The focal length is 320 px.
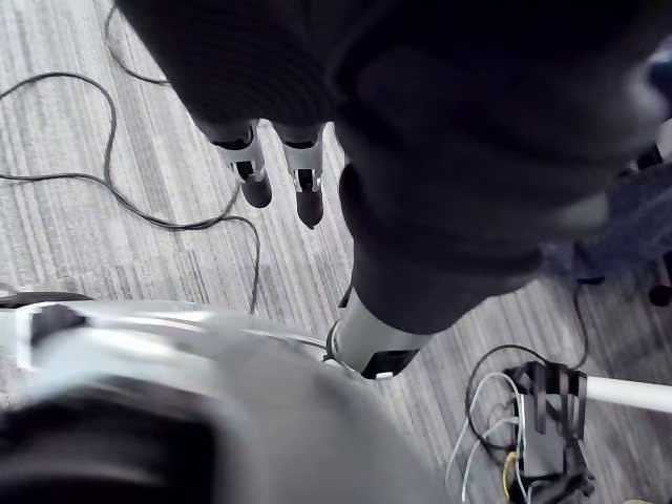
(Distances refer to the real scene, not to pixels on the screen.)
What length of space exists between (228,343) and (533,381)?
863 mm

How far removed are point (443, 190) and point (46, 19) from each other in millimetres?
857

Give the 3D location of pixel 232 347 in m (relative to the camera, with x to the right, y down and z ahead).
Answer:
(-0.066, 0.049, 0.187)

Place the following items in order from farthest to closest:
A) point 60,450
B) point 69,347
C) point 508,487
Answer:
point 508,487, point 69,347, point 60,450

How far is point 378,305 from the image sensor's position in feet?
0.27

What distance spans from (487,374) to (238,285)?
0.65 metres

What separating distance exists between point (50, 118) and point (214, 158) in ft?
0.88

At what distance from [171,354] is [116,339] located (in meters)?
0.03

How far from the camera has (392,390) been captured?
2.342ft

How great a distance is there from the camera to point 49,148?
1.776 feet

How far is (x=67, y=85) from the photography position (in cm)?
55.8

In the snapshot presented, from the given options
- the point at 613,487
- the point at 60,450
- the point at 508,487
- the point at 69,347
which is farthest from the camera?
the point at 613,487

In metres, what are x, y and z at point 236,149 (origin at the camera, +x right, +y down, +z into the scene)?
(-0.039, -0.041, 0.114)

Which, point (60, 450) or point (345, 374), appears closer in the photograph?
point (60, 450)

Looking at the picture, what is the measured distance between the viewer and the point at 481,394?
79.5 centimetres

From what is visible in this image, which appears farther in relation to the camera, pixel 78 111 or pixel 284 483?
pixel 78 111

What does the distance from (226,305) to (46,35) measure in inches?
22.61

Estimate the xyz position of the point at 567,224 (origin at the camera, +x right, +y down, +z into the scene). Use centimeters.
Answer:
(3.7, -0.6, 5.2)

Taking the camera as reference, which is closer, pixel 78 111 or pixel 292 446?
pixel 292 446

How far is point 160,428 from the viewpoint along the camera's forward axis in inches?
4.17

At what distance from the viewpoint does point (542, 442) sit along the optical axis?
2.577ft

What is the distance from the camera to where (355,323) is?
95 millimetres

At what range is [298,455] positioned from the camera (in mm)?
158
